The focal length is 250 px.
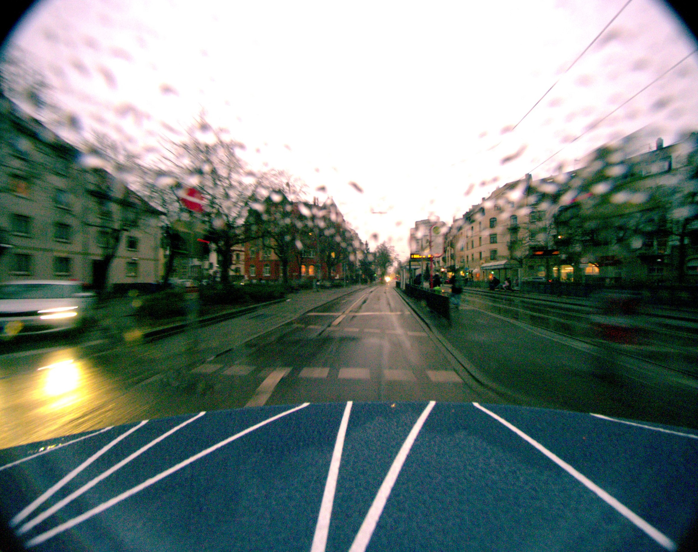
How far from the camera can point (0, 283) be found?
17.6m

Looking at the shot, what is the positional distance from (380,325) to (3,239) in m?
28.0

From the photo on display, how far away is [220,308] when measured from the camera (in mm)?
12400

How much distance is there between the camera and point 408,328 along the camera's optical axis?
8552 mm

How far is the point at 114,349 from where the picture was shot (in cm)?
633

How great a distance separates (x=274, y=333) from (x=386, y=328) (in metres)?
3.83

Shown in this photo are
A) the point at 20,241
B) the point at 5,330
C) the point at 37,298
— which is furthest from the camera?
the point at 20,241

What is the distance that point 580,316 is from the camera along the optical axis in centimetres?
339

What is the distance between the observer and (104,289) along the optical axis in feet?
72.7

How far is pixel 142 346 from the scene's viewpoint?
20.4 feet

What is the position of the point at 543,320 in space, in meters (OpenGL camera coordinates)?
(7.91, -1.69, -10.04)

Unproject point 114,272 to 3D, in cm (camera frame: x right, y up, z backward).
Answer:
(-2572, 66, -2676)

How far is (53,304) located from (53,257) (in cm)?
2239

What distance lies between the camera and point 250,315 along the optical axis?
11.2 metres

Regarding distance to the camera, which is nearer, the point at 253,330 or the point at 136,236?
the point at 253,330

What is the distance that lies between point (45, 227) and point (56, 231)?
2.88 ft

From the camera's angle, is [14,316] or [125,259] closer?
[14,316]

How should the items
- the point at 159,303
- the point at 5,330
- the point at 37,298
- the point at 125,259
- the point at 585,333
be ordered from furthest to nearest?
the point at 125,259 > the point at 159,303 > the point at 37,298 > the point at 5,330 > the point at 585,333

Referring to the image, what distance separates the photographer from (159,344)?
6677 mm

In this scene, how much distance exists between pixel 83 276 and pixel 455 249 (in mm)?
79631

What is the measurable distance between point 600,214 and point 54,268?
112ft

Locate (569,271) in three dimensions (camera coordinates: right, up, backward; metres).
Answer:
(42.29, 1.34, -47.20)
